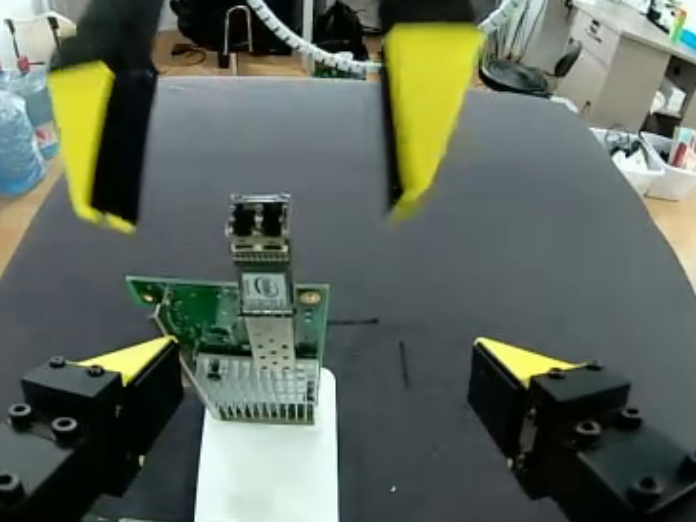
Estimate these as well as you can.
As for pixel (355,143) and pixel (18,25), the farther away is pixel (18,25).
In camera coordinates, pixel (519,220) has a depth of 37 centimetres.
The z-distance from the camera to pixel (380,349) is 28 centimetres.
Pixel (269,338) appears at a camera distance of 14 centimetres.
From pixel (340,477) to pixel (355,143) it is 33 centimetres.
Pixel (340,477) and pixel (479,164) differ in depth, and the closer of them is pixel (340,477).
